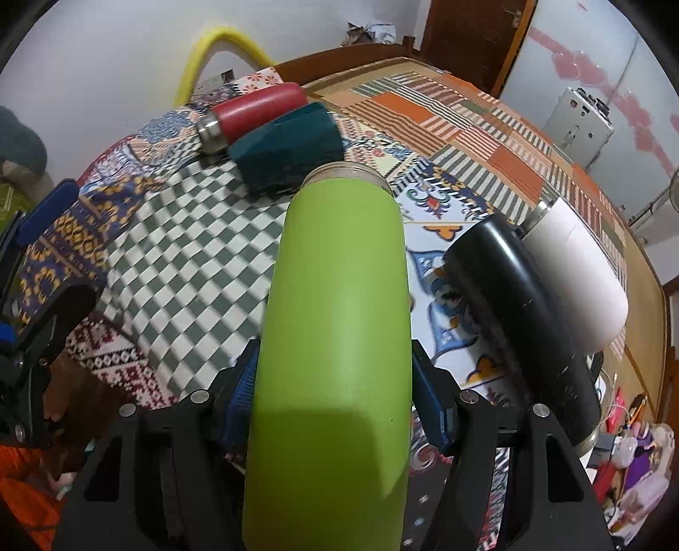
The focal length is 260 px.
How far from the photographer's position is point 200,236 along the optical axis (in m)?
0.207

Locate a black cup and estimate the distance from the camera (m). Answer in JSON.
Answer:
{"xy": [526, 309], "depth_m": 0.135}

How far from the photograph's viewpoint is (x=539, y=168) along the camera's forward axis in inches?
23.57

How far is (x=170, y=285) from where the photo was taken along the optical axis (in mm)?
184

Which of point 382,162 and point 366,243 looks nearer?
point 366,243

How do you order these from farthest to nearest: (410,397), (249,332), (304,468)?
(249,332), (410,397), (304,468)

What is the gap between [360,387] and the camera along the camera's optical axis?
7.6 cm

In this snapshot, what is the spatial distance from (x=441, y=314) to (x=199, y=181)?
0.264 metres

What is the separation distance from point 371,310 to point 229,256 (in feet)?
0.491

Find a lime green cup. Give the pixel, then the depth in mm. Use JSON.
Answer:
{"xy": [339, 322], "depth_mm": 85}

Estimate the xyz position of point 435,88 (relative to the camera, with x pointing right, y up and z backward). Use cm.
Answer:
(39.3, 73.8, -74.3)

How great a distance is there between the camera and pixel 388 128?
583mm

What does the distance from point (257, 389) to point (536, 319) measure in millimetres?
166

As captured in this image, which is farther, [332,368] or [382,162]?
[382,162]

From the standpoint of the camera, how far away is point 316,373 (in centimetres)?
7.8

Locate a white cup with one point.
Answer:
(577, 271)

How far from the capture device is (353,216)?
4.06 inches

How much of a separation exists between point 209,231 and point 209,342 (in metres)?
0.098

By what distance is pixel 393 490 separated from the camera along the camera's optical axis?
0.064 meters

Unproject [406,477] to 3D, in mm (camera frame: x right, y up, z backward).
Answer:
(27, -70, -72)
